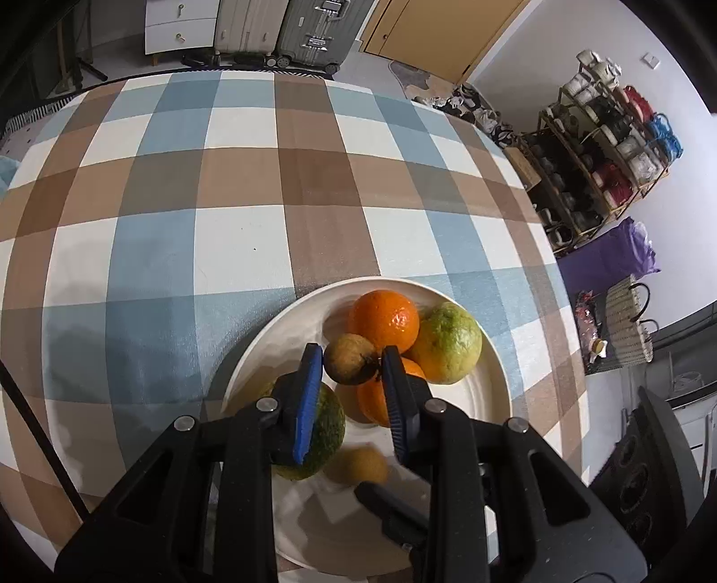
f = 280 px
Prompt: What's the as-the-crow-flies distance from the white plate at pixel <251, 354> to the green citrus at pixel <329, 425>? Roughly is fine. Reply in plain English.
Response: I'd say 6 centimeters.

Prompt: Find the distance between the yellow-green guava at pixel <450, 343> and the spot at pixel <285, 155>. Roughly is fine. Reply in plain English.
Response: Looks like 22 centimeters.

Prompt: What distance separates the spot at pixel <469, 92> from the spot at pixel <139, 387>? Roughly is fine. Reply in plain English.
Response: ~263 centimeters

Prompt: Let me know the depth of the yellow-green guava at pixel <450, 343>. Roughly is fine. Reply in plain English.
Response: 17 centimeters or so.

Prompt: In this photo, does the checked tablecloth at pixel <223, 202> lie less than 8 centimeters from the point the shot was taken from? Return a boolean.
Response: False

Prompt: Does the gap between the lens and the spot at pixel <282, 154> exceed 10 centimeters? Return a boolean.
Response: True

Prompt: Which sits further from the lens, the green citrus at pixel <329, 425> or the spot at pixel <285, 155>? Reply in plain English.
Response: The spot at pixel <285, 155>.

